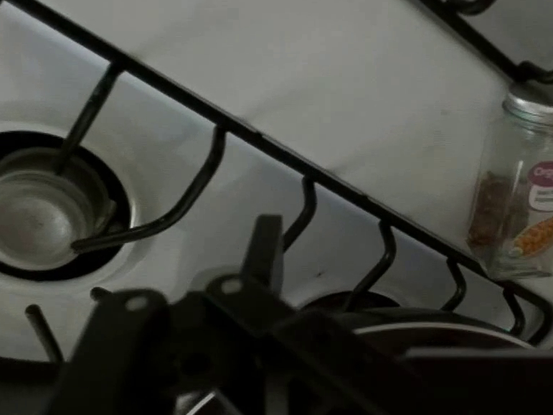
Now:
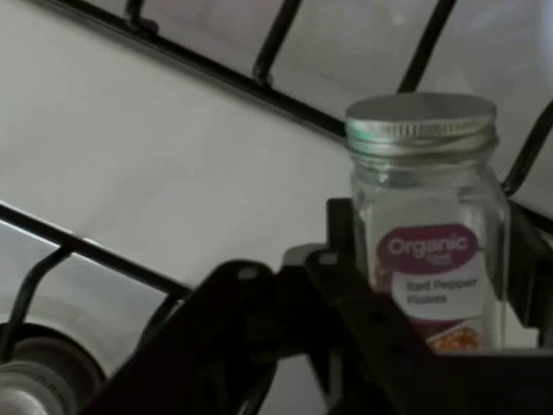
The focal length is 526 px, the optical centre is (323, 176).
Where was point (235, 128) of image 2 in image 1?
out of view
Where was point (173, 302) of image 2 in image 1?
[222, 134]
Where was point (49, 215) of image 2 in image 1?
[104, 29]
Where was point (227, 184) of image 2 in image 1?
[301, 31]
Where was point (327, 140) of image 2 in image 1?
[407, 6]
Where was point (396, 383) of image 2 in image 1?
on the gripper
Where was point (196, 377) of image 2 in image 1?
on the gripper
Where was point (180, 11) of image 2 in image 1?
out of view
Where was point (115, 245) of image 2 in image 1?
[173, 72]
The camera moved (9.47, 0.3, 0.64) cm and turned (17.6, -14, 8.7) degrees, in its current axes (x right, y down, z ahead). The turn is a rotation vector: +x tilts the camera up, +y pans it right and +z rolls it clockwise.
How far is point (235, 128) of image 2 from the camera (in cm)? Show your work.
Match in image 1: out of view, so can't triangulate
Depth by eye ~ 24.9 cm
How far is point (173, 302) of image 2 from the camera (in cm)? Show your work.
Match in image 1: (222, 134)
Lens distortion: small
Without the rotation = (222, 134) rotated by (-17.6, 14, -8.7) degrees = (359, 303)
Shift in x = 359 - 173 = 186 px
Pixels from centre = 359 - 323 = 36 px
Depth = (focal length * move right - pixels from centre * move ahead) / shift = (526 * 9.47 - 36 * 0.64) / 186 = (4981.22 - 23.04) / 186 = 4958.18 / 186 = 26.7 cm
